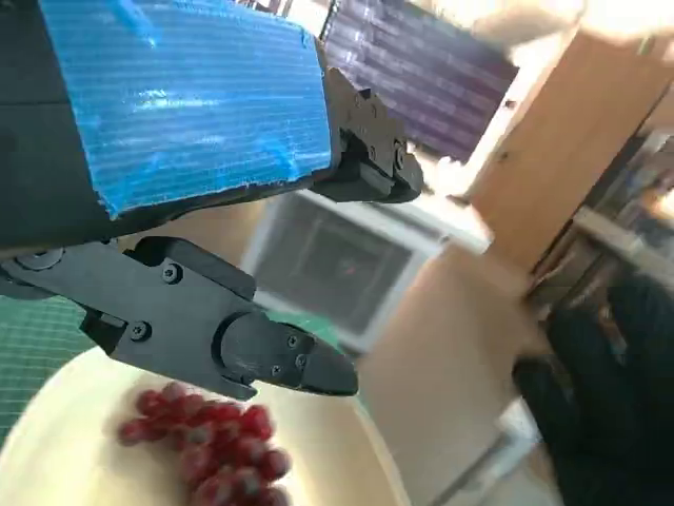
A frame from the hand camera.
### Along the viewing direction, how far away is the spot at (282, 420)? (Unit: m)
0.334 m

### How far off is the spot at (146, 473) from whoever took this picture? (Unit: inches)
10.2 in

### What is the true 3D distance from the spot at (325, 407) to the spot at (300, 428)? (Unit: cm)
2.7 cm

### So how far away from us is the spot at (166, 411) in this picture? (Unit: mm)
279 mm

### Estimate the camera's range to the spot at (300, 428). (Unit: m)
0.335 m

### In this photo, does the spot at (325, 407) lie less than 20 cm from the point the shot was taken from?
nope

